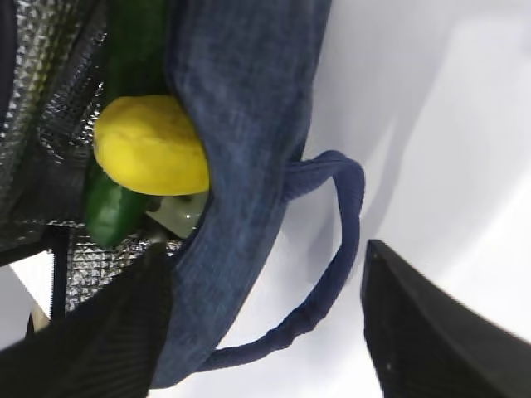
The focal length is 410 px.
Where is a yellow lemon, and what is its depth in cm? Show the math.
Location: (148, 148)
Edges: (151, 95), (151, 194)
Apparent span = 194 - 95 = 99 px
Actual span: about 4.3 cm
Depth = focal length * actual span / apparent span = 410 * 4.3 / 99 = 17.8 cm
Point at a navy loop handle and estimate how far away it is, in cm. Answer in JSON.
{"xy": [307, 176], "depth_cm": 14.4}
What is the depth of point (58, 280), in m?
0.220
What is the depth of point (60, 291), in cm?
21.8
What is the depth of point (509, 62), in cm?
21.6
